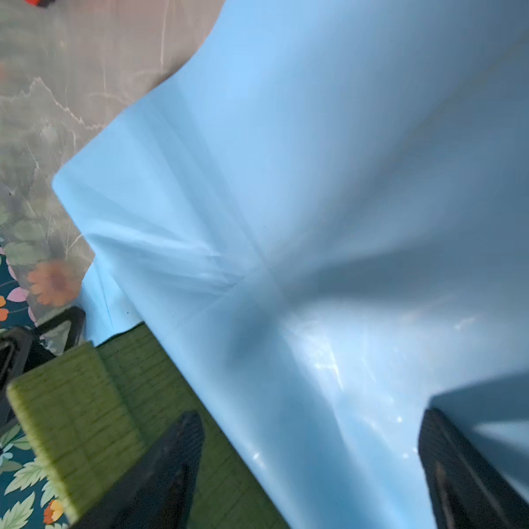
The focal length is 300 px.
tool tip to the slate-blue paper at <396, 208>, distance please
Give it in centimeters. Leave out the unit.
6.9
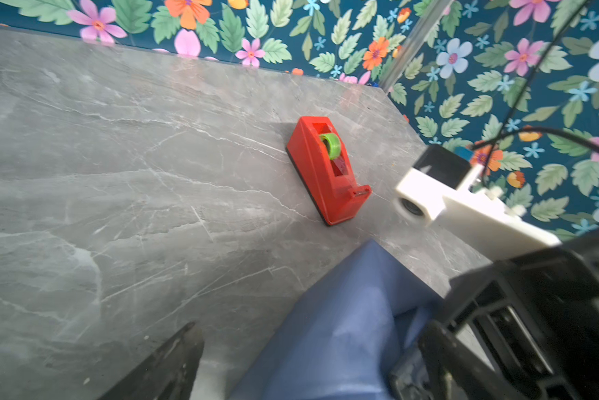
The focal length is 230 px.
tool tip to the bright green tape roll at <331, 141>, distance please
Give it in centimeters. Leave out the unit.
27.9
